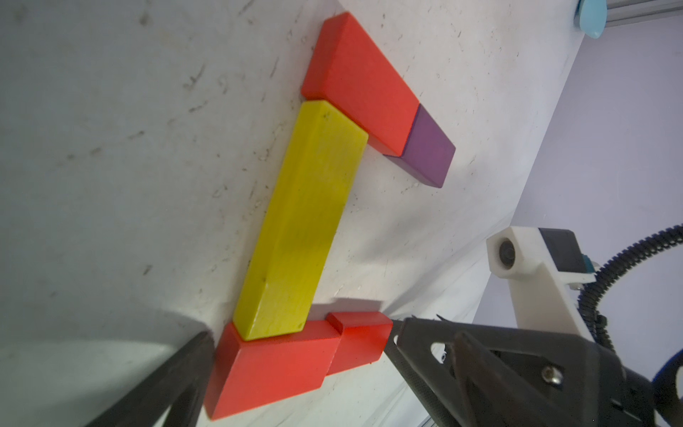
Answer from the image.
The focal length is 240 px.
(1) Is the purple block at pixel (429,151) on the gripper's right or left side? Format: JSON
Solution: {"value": "right"}
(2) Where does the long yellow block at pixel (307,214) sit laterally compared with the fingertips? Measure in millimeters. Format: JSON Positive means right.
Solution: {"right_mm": -11}
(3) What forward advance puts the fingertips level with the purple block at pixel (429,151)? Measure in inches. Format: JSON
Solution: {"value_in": 3.2}
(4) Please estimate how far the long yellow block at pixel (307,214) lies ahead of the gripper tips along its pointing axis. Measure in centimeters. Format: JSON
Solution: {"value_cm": 2.1}
